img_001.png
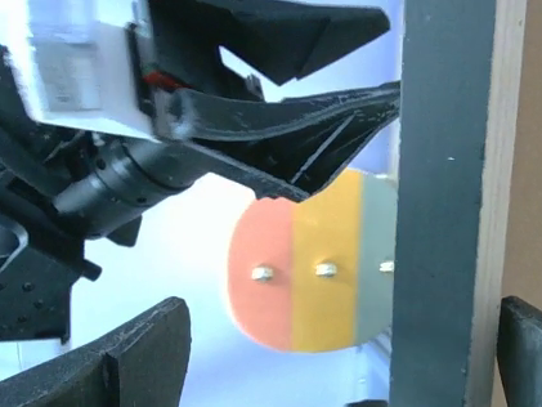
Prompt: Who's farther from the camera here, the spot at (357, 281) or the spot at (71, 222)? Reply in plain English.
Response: The spot at (357, 281).

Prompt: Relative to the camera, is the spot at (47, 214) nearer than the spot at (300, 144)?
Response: No.

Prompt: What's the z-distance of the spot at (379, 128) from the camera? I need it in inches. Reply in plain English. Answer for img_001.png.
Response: 11.3 inches or so.

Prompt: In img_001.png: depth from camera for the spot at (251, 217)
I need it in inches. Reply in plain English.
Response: Estimated at 24.6 inches.

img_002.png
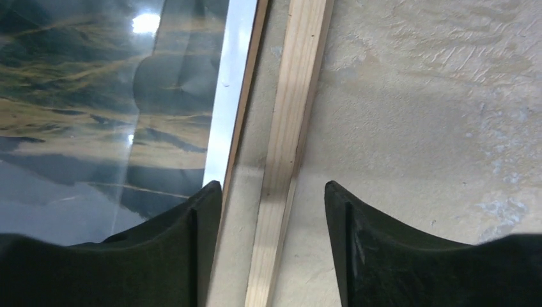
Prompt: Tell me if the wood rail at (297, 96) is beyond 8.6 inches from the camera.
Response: No.

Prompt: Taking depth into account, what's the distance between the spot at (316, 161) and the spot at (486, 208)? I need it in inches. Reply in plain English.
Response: About 4.4 inches.

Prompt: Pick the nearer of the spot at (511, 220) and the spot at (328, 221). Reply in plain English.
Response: The spot at (328, 221).

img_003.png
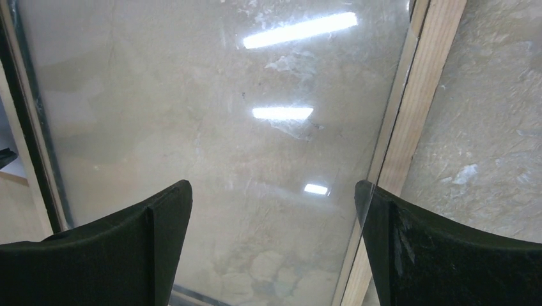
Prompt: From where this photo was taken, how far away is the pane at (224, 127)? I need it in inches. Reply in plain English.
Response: Around 8.2 inches.

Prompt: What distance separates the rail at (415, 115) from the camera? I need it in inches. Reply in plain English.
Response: About 6.3 inches.

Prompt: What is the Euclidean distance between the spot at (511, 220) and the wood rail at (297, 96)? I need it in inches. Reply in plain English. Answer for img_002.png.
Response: Straight line: 6.4 inches.

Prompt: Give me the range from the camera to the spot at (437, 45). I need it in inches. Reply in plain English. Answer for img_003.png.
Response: Maybe 5.7 inches.

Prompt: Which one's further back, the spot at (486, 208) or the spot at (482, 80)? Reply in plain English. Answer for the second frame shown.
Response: The more distant is the spot at (486, 208).

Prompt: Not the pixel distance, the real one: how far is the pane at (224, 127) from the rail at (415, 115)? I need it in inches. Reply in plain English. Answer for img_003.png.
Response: Approximately 5.1 inches.

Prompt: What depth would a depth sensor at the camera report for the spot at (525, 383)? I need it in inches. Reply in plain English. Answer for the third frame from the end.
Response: It's 4.5 inches away.

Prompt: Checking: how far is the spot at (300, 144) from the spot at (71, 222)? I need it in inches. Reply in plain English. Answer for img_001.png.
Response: Approximately 5.5 inches.

